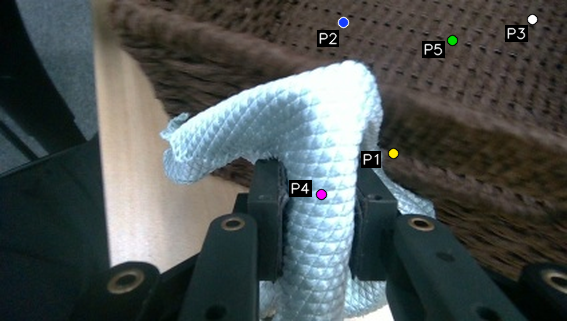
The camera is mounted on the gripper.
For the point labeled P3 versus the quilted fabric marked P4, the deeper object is the point labeled P3.
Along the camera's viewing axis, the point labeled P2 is ten inches out.
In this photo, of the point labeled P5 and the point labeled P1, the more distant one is the point labeled P5.
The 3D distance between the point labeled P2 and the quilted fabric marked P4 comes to nine inches.
